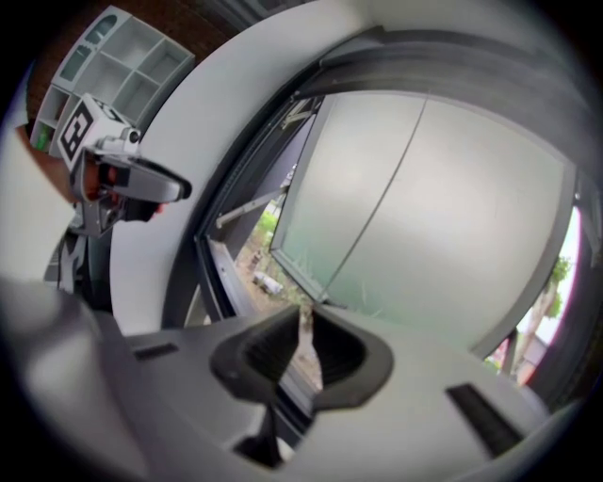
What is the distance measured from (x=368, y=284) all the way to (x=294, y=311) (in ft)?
1.18

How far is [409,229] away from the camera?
312 mm

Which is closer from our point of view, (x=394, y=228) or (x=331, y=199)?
(x=394, y=228)

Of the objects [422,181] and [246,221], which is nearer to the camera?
[422,181]

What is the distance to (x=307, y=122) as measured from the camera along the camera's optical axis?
18.18 inches

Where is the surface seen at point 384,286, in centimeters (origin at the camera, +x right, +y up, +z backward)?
(22.3, -13.8, -35.0)

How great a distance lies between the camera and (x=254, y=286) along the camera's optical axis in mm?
2006

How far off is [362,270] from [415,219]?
0.20 metres

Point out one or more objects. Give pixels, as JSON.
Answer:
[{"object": "cord", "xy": [345, 259]}]

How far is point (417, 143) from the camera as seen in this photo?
0.28 m

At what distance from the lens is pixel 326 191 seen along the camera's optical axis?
1.593 ft

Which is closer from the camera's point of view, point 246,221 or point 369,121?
point 369,121

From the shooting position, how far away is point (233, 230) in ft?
1.75

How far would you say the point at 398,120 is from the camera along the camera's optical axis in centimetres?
29.7

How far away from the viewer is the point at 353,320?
0.07 m

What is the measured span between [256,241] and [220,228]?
86.26 inches

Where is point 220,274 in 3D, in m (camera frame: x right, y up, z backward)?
(-0.205, -0.091, -0.309)

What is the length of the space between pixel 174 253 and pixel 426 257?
2.647ft
